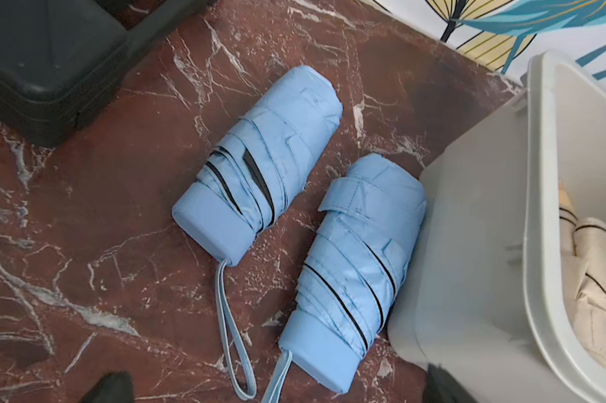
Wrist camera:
Camera view: the light-blue umbrella at [355, 265] left or right of the gripper?
(A) right (B) left
=> A
Work out how far the light-blue umbrella at [355, 265] is from the camera's viewpoint.
(A) 271 millimeters (B) 1206 millimeters (C) 446 millimeters (D) 733 millimeters
=> A
